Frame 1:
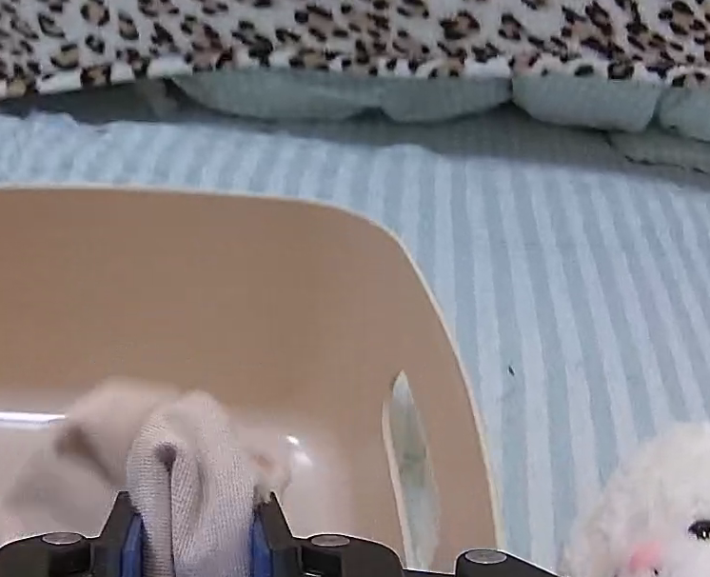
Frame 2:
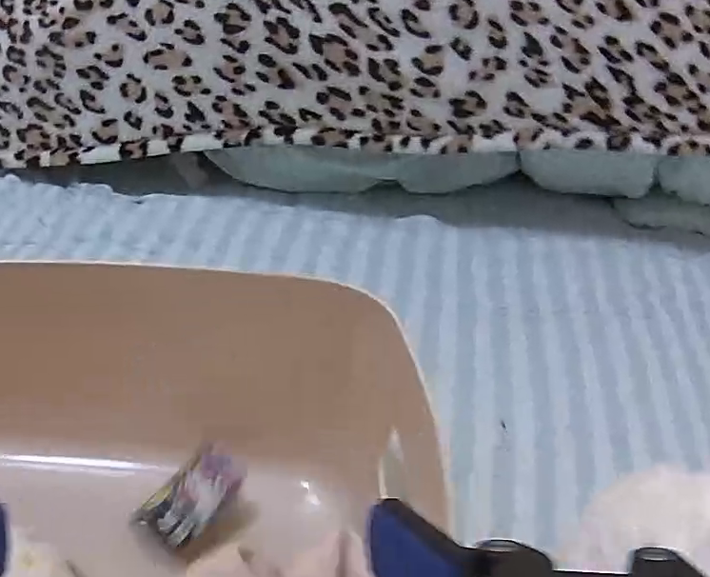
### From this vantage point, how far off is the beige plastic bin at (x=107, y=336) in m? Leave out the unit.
0.325

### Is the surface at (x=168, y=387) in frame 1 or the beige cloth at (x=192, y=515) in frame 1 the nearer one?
beige cloth at (x=192, y=515) in frame 1

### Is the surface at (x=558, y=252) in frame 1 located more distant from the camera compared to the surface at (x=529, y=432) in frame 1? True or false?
True

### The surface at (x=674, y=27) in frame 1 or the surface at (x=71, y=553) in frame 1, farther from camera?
surface at (x=674, y=27) in frame 1

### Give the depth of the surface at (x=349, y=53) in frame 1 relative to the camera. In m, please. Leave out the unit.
0.550

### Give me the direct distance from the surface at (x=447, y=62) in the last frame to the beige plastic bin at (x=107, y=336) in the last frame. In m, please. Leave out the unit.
0.380

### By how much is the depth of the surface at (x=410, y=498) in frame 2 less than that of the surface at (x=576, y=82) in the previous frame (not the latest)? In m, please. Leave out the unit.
0.336

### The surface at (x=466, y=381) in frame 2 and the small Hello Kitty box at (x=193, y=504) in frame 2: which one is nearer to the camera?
small Hello Kitty box at (x=193, y=504) in frame 2

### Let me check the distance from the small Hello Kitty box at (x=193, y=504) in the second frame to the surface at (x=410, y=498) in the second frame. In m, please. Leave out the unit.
0.120

